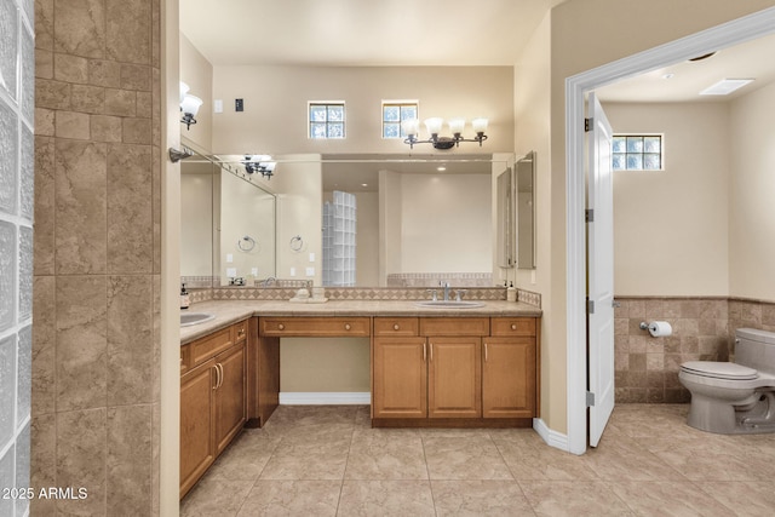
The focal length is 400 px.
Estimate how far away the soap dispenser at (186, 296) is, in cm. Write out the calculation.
Opposite edges: (184, 283), (184, 309)
Actual span ≈ 17.9 cm
Apparent span = 309 − 283 = 26 px
Depth = focal length × actual span / apparent span = 400 × 17.9 / 26 = 275.4 cm
